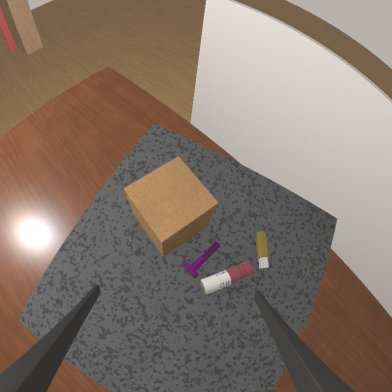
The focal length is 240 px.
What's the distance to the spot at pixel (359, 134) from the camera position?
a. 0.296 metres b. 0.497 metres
b

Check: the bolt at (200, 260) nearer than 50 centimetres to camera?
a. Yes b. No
a

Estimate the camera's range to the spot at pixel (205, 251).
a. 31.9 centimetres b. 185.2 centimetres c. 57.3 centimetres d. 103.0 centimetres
a

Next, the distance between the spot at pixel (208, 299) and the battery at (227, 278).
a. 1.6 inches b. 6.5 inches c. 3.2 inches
a

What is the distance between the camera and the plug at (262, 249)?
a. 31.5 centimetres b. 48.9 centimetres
a

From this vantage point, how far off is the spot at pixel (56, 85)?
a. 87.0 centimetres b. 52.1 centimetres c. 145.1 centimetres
c

